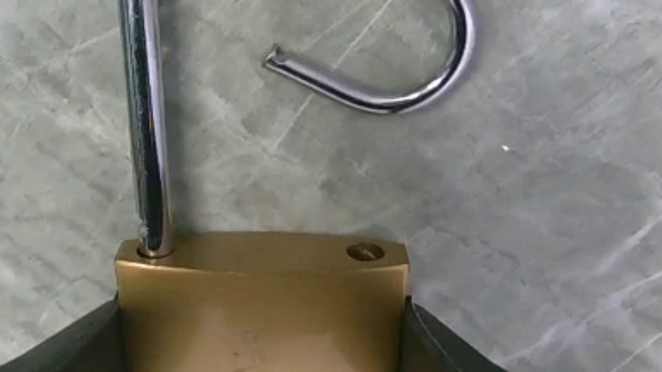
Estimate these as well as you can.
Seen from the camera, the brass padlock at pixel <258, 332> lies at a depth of 0.135m.
